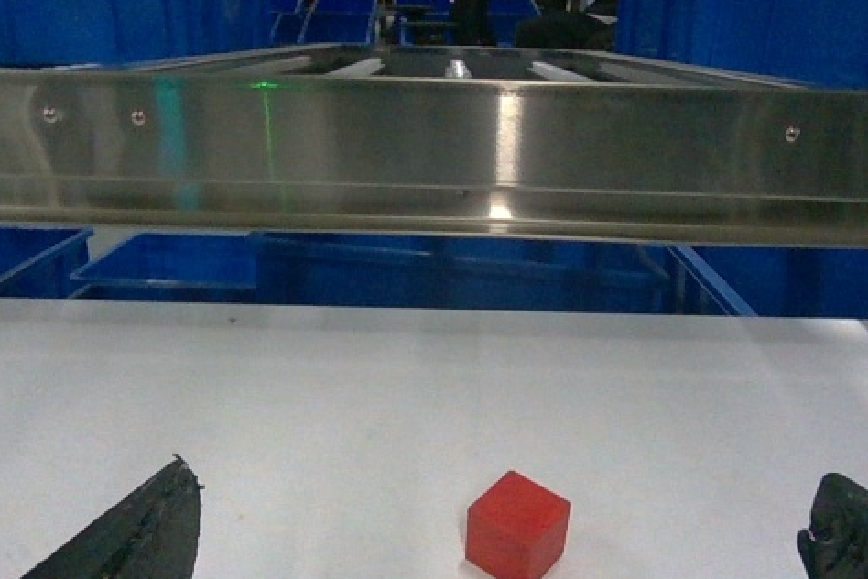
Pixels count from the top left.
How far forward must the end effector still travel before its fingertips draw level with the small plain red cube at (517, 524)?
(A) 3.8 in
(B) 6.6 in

B

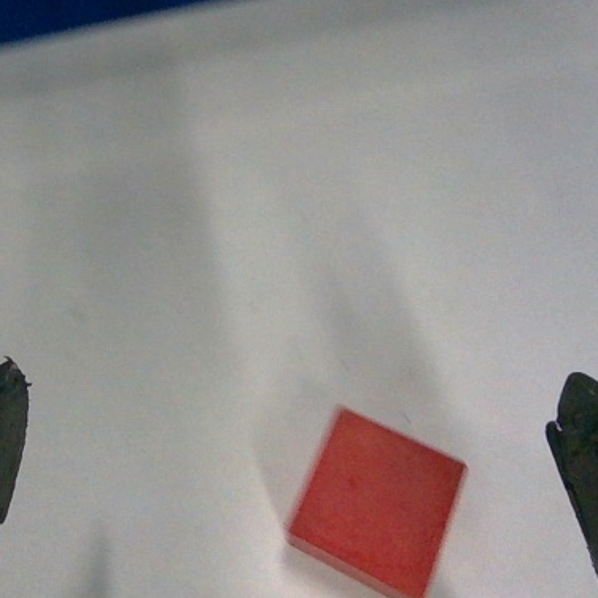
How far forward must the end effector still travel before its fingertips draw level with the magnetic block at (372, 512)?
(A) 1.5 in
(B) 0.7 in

A

